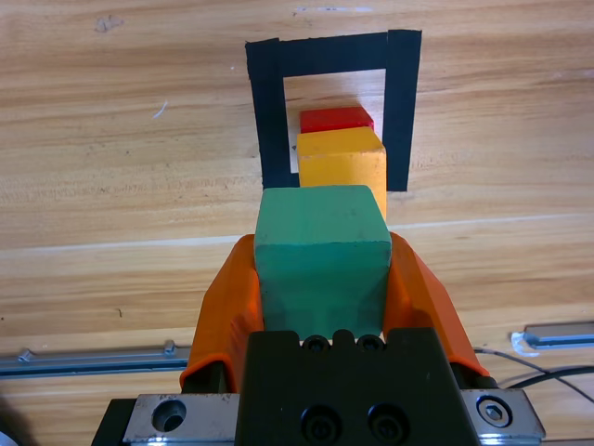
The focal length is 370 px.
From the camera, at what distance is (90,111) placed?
229 mm

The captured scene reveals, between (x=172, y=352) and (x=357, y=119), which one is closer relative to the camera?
(x=357, y=119)

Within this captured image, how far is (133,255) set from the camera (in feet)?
0.934

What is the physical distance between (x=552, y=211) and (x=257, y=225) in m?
0.256

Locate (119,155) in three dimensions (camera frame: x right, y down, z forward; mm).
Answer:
(-119, -47, 244)

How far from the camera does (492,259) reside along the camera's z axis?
291 millimetres

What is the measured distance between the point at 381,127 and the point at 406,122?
0.052 feet

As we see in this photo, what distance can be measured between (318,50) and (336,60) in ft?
0.039

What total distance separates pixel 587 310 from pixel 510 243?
0.378 feet

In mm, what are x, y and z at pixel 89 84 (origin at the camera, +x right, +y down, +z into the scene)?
(-126, -87, 221)

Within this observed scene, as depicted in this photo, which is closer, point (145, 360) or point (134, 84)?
point (134, 84)

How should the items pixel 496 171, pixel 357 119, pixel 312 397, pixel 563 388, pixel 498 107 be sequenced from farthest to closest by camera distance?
pixel 563 388 > pixel 496 171 > pixel 498 107 > pixel 357 119 > pixel 312 397

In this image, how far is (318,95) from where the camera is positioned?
22.7 cm

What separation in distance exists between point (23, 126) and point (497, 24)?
29.8 cm

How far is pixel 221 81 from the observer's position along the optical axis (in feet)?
0.727

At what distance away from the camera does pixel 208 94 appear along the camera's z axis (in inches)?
8.88

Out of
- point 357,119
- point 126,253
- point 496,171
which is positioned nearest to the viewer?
point 357,119

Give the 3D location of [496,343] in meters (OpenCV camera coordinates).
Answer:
(0.187, 0.110, 0.339)

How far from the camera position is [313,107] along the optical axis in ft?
0.755

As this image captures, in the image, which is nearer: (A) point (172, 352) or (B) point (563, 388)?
(A) point (172, 352)

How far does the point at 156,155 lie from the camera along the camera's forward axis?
0.802ft

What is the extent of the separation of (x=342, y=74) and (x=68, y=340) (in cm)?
32.5

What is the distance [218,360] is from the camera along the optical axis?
85mm
